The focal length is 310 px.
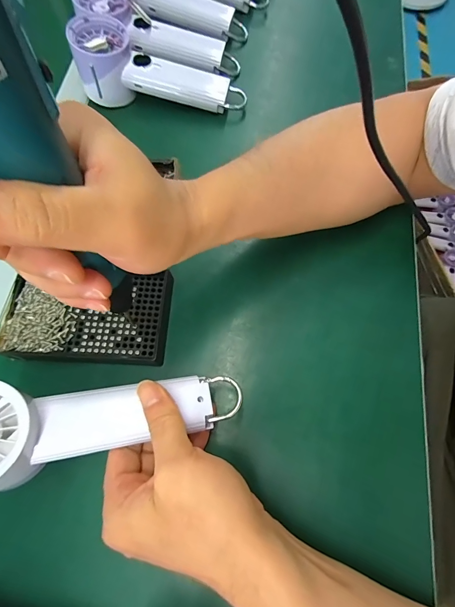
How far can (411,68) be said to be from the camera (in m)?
1.68

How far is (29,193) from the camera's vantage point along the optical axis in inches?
4.44

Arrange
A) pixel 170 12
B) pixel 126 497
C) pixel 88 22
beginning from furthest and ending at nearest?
pixel 170 12 → pixel 88 22 → pixel 126 497

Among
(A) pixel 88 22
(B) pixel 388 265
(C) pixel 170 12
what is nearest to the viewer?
(B) pixel 388 265

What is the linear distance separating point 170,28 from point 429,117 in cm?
33.0

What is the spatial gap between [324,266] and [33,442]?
27.5cm

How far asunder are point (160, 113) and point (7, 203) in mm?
350

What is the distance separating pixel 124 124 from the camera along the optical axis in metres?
0.40

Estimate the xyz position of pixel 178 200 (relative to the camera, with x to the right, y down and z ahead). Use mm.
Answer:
(-26, -55, 173)

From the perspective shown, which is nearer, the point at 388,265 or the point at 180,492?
the point at 180,492

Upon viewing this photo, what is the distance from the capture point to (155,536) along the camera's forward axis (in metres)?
0.16

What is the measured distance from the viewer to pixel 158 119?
399mm

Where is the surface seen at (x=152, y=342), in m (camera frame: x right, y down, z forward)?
(-0.066, 0.036, 0.280)

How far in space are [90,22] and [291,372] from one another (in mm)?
434

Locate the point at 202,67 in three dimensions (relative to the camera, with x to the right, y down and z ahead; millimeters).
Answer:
(-29, -295, 411)

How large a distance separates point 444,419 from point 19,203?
0.48 meters

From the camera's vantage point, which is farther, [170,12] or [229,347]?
[170,12]

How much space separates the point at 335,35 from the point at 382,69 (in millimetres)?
76

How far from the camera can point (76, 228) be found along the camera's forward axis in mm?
123

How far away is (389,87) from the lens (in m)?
0.44

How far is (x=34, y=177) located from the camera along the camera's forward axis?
0.12 m

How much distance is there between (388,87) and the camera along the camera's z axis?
439mm
